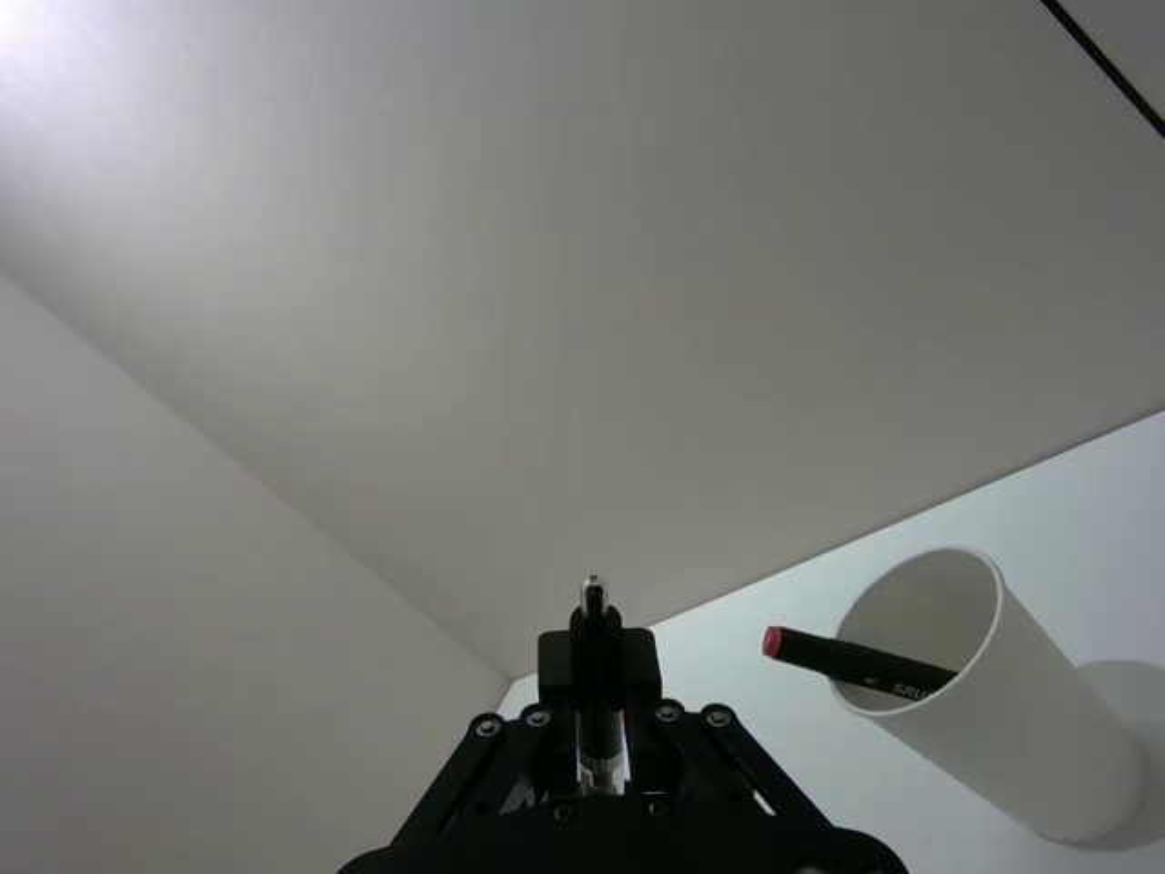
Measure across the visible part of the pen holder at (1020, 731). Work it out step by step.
Real size ≈ 7.2 cm
Edges: (927, 760), (1061, 651)
Apparent size = √((1061 − 927)² + (760 − 651)²) = 173 px
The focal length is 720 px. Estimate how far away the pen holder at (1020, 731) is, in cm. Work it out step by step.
Depth = focal length × real size / apparent size = 720 × 7.2 / 173 = 30.0 cm
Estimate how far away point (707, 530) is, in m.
0.680
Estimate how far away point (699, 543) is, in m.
0.696
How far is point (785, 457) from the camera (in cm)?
58.5
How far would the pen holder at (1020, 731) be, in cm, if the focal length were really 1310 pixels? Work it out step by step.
Depth = focal length × real size / apparent size = 1310 × 7.2 / 173 = 54.5 cm
